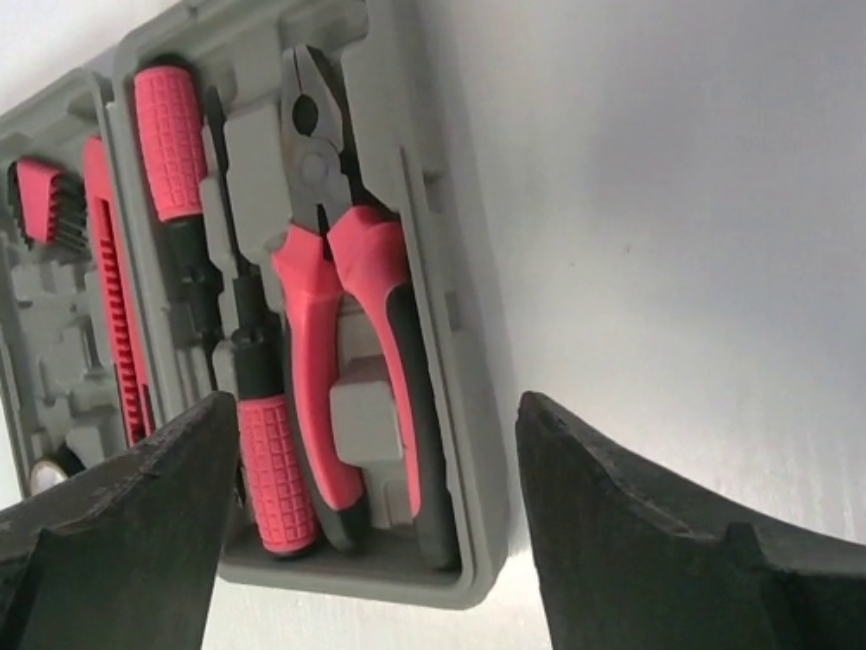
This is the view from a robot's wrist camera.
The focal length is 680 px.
(1) how long is the red handle at [168, 120]
(in m)
Solution: approximately 0.05 m
(2) How far does the camera sit from the screwdriver at [272, 471] (m)?
Solution: approximately 0.23 m
